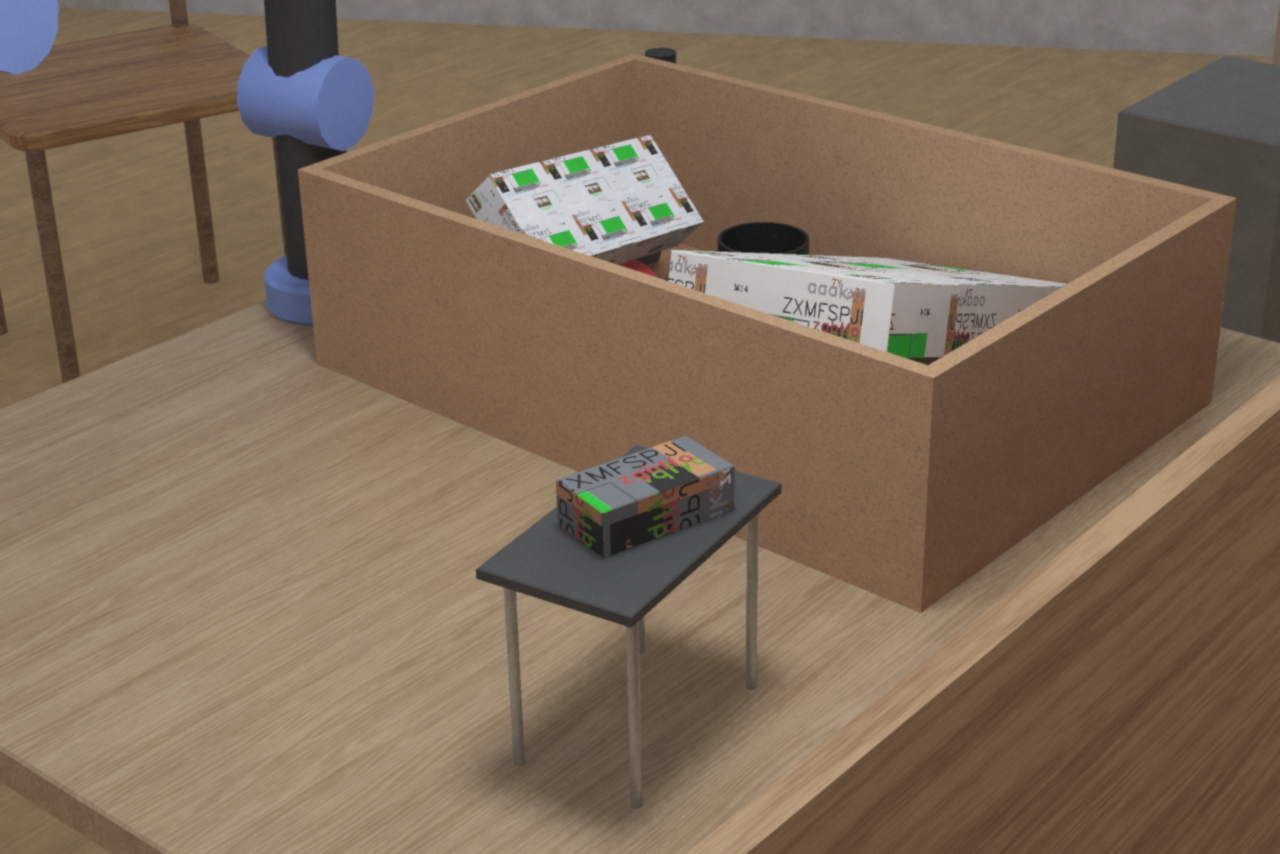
Quick one: the point at column 568, row 247 nearer the lens than the point at column 1221, row 562? True or false?
false
Give the depth of the box near column 593, row 201 relative to the camera. Answer in m. Tell me briefly.
Somewhere near 1.60 meters.
Distance from camera: which is greater, the point at column 1230, row 318 or the point at column 1051, row 209? Answer in a sentence.
I'd go with the point at column 1230, row 318.
Can you estimate how far the point at column 297, row 734 is from the point at column 107, row 503? Answer in m. Tell me briefly.
Around 0.34 meters, point to point.
Is distance camera to the point at column 297, row 734 smaller than 0.7 meters? True or false?
false
